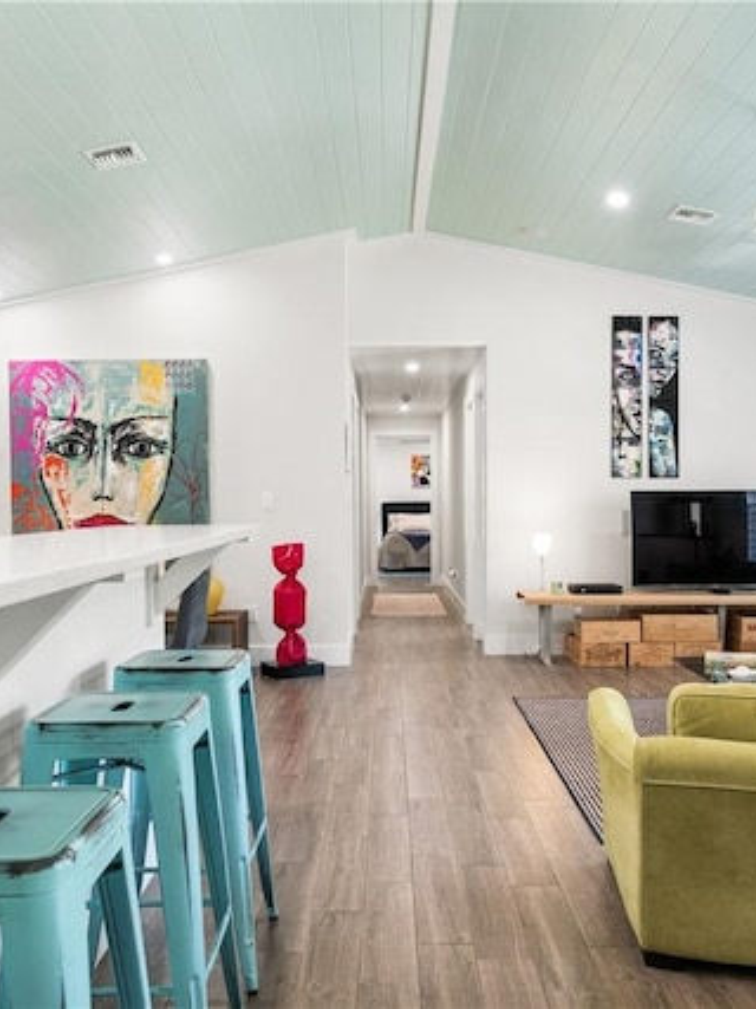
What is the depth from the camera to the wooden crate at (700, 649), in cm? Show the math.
Edge pixels: (673, 650), (721, 647)
True size across the view ≈ 34.4 cm
Size in the image = √((721 − 673)² + (650 − 647)²) = 48 px
Focal length ≈ 810 px
Depth = focal length × true size / size in the image = 810 × 34.4 / 48 = 580.5 cm
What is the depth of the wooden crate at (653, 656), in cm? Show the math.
Edge pixels: (627, 654), (674, 654)
True size across the view ≈ 34.4 cm
Size in the image = 674 − 627 = 47 px
Depth = focal length × true size / size in the image = 810 × 34.4 / 47 = 592.9 cm
